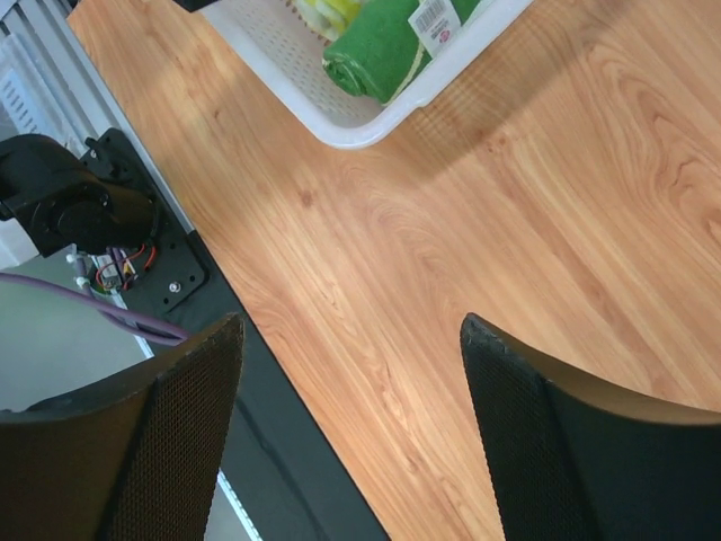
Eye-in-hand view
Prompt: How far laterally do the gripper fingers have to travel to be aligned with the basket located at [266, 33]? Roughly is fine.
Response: About 7cm left.

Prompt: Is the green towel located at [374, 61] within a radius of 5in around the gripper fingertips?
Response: No

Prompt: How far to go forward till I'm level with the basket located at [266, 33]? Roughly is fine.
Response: Around 29cm forward.

